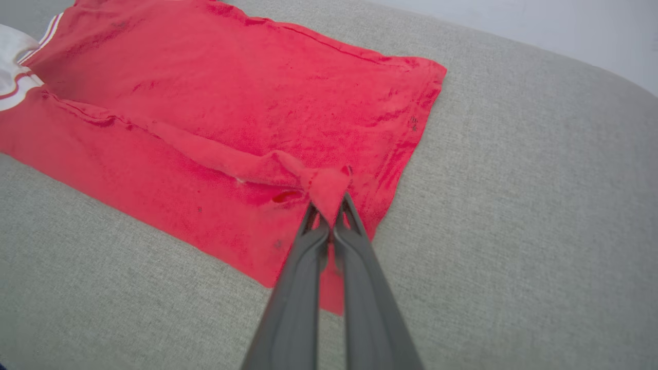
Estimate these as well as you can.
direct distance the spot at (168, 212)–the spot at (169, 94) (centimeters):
11.7
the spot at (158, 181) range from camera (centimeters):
19.5
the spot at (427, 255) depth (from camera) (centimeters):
17.5
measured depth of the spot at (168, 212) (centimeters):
18.7
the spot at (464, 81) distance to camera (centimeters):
24.9
